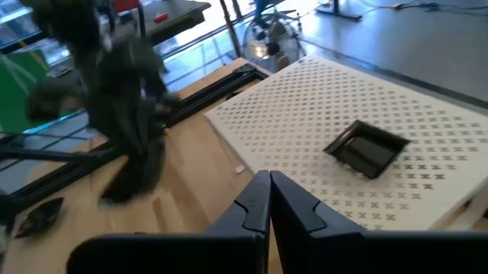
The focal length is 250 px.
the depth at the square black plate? 26.5 cm
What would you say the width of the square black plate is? 5.8 cm
